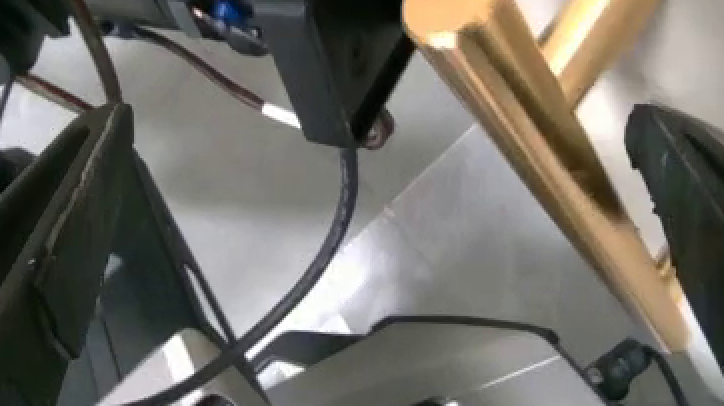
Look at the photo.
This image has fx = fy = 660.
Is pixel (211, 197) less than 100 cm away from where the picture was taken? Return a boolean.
true
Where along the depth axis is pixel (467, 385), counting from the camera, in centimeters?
The depth is 59.6 cm.
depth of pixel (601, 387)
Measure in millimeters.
Maybe 562 mm.
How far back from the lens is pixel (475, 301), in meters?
Around 0.919 m.
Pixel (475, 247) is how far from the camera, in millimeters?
Pixel (475, 247) sits about 939 mm away.
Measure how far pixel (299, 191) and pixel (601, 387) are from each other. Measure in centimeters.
Roughly 48.0 cm.
